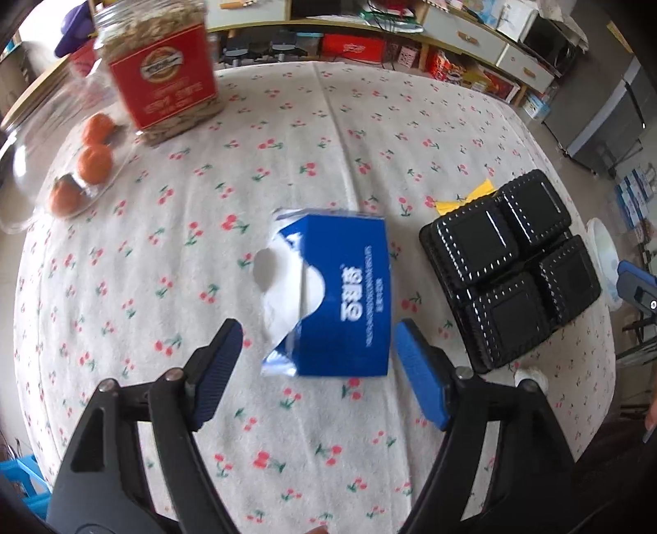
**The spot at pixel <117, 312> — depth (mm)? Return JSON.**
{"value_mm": 129}

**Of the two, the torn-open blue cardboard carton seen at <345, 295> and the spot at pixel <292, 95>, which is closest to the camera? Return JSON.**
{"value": "torn-open blue cardboard carton seen at <345, 295>"}

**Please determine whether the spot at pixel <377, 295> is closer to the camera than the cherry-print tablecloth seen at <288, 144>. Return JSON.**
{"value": true}

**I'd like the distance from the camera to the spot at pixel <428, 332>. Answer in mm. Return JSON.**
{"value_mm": 149}

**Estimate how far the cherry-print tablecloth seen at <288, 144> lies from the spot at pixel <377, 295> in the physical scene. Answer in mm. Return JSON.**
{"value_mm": 138}

